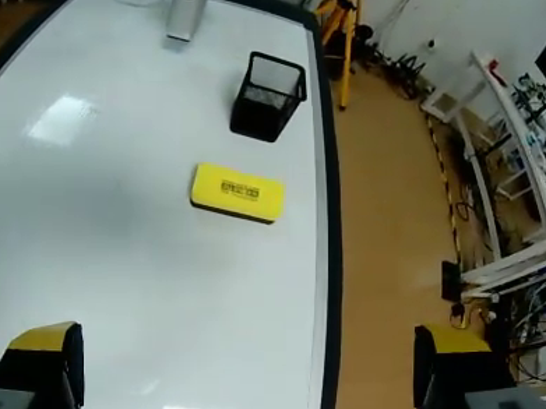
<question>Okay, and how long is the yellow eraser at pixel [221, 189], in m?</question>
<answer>Around 0.108 metres.</answer>
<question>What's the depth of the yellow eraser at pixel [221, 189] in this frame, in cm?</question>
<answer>Around 34.2 centimetres.</answer>
